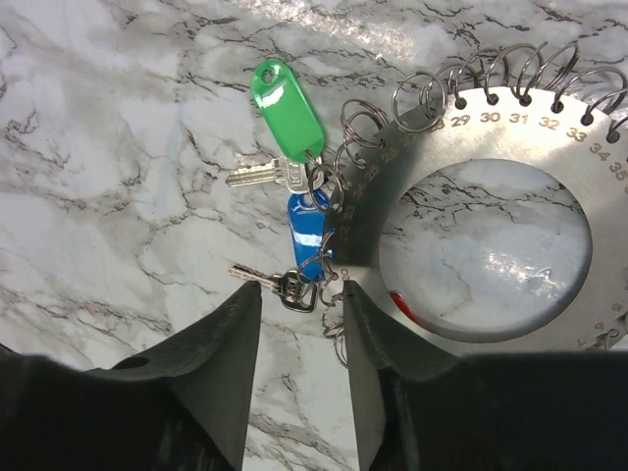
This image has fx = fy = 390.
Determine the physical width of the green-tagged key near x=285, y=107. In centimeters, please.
2.1 cm.
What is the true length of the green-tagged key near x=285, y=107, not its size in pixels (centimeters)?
4.7 cm.
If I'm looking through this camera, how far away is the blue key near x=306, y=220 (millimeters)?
192 mm.
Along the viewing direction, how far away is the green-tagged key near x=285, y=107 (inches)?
6.9 in.
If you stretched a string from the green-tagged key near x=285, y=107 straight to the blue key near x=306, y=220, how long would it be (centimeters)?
5.4 cm.
